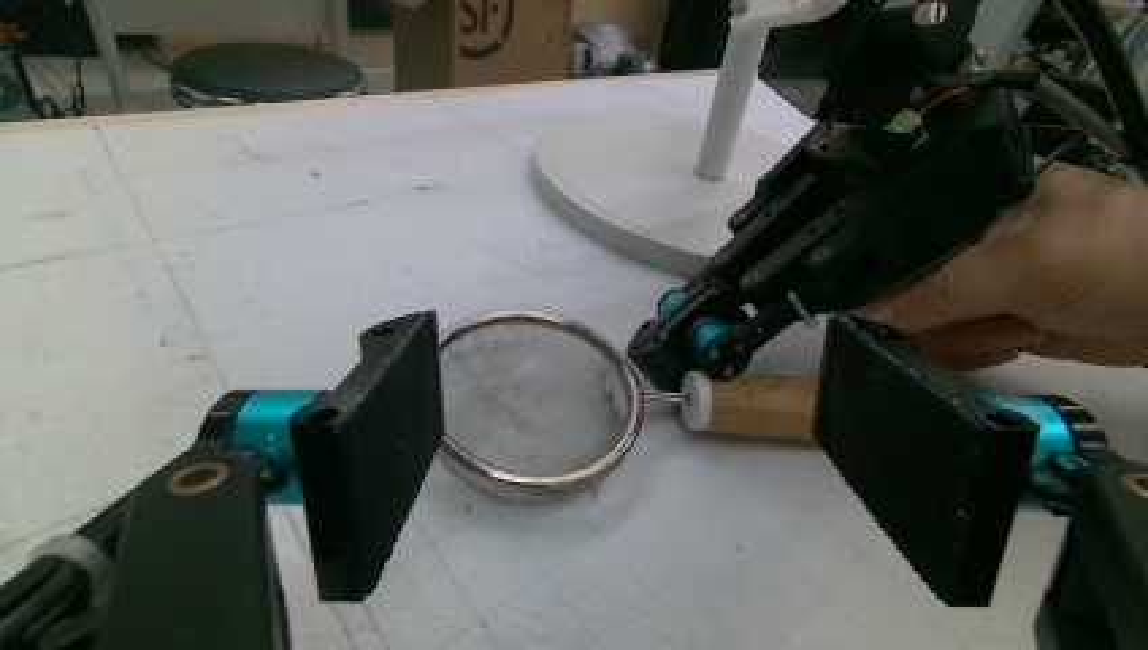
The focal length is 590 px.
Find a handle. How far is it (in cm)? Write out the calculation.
Location: (754, 404)
Endpoints: (747, 433), (750, 374)
Span in the image = sqrt((750 - 747)^2 + (433 - 374)^2) = 59 px
Actual span: about 1.9 cm
Depth = focal length * actual span / span in the image = 590 * 1.9 / 59 = 19.0 cm
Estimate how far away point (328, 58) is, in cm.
112.7
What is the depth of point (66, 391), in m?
0.17
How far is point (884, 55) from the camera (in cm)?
16.3
